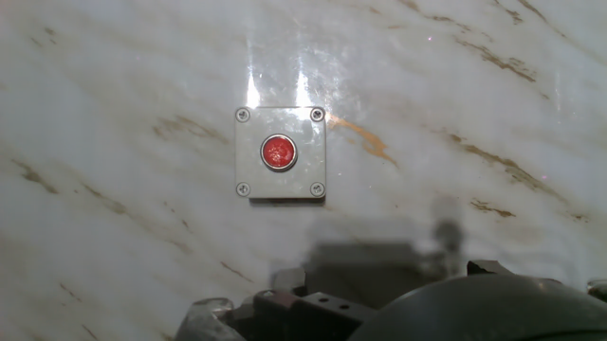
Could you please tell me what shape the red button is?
The red button is round.

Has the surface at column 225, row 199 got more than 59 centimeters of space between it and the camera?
Nope.

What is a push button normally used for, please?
Pressing to operate a device

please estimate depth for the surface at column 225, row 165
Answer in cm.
Approx. 43 centimeters.

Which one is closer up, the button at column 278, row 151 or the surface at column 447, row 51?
The button at column 278, row 151.

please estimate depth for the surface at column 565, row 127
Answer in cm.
Approx. 42 centimeters.

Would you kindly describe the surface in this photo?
It is a shiny, pale surface with a marble-like pattern of brown veins.

